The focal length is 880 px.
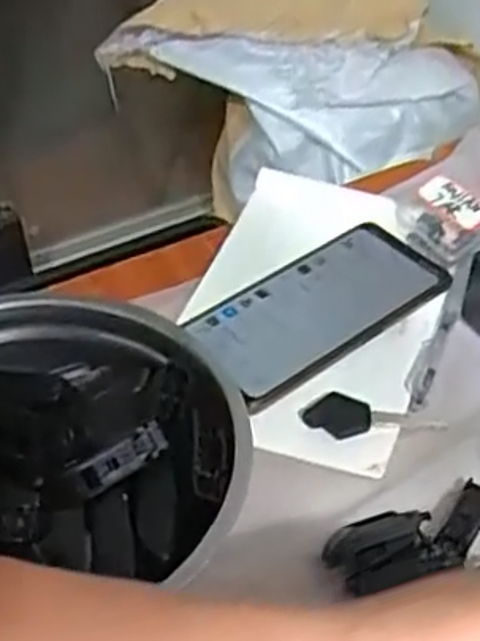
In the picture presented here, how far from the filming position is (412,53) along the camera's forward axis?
1.140 meters

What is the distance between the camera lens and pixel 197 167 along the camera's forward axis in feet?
4.532

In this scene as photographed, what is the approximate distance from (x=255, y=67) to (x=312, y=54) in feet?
0.243

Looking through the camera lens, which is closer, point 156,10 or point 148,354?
point 148,354

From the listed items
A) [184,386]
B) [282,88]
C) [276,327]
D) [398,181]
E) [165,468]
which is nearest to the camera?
[165,468]

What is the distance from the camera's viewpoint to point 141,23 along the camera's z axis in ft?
3.774

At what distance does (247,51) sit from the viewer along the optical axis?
3.782ft

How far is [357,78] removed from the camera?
44.06 inches

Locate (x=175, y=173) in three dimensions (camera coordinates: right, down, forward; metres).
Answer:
(-0.099, -0.224, 1.417)

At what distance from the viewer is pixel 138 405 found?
435 millimetres

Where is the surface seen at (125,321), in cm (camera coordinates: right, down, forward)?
(-5.9, 0.1, 46.5)

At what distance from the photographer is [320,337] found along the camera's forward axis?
51.3cm

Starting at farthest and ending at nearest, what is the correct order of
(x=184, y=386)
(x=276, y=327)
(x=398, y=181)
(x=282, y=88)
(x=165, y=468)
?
1. (x=282, y=88)
2. (x=398, y=181)
3. (x=276, y=327)
4. (x=184, y=386)
5. (x=165, y=468)

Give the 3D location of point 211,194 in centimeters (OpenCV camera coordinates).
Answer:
(-4.3, -19.4, 141.6)

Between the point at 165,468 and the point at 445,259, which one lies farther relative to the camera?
the point at 445,259

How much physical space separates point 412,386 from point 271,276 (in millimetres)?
115

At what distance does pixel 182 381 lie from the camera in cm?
44.5

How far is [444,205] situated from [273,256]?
0.113 meters

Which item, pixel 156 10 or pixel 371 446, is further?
pixel 156 10

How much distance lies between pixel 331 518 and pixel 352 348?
117 mm

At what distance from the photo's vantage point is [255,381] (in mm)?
487

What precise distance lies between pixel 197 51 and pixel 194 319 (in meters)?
0.731

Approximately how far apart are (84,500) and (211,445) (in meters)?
0.062
